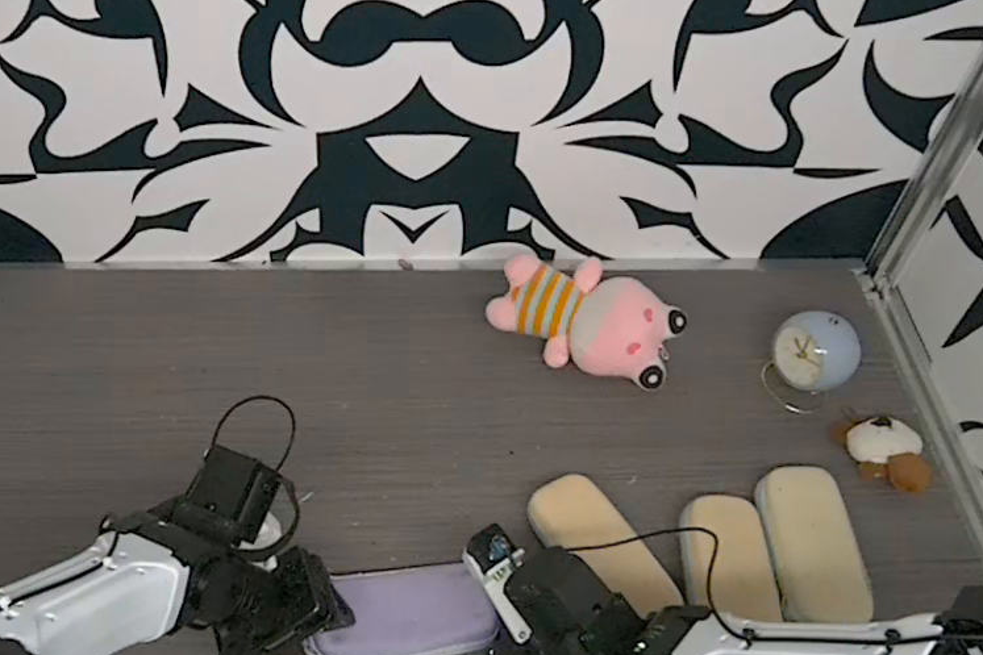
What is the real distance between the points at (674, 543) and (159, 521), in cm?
51.6
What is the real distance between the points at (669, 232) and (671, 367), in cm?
22.0
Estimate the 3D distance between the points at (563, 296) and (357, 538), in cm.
35.6
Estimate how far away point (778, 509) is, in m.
0.978
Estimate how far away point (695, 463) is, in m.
1.036
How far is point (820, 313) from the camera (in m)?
1.074
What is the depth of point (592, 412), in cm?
110.4
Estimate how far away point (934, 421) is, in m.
1.141
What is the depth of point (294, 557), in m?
0.833
